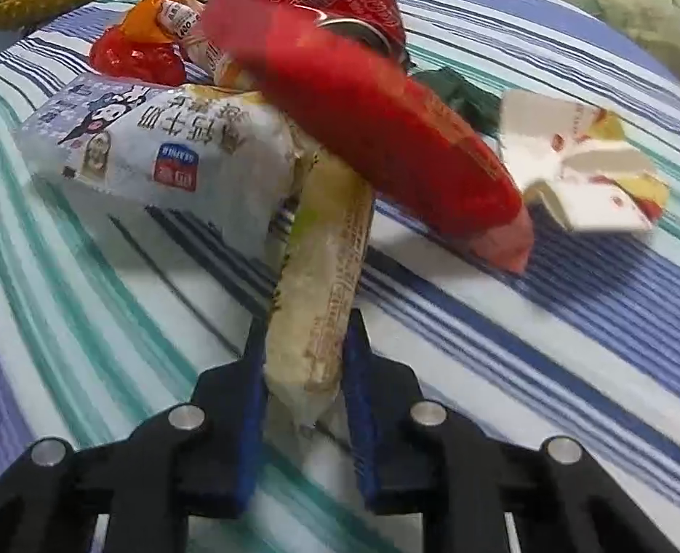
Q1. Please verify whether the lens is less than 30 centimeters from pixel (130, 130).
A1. yes

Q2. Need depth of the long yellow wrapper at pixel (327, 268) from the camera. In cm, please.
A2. About 11.6 centimeters.

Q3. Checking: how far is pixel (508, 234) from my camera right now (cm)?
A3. Pixel (508, 234) sits about 13.8 centimeters away.

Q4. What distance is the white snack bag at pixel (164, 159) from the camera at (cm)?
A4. The white snack bag at pixel (164, 159) sits about 13.3 centimeters away.

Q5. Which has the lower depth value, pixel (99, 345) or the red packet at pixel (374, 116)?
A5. That would be the red packet at pixel (374, 116).

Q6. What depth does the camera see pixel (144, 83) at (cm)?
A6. The camera is 18.5 centimeters from pixel (144, 83).

